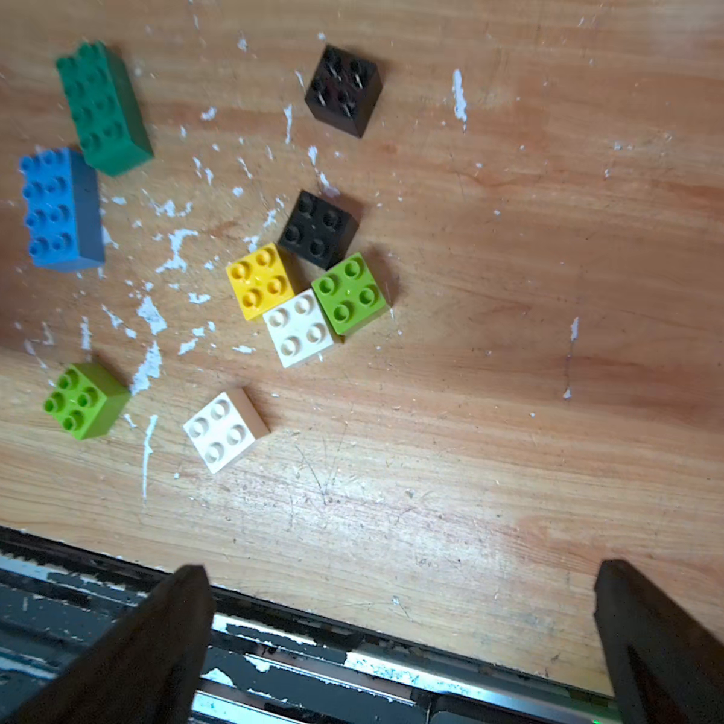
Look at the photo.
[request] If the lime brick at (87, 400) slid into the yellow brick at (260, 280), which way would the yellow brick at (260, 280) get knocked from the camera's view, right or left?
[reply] right
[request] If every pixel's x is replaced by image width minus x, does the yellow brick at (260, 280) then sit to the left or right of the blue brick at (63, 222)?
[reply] left
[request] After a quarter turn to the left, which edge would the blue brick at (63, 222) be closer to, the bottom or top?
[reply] bottom
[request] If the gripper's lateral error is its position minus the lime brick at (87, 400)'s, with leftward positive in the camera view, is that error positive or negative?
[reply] negative
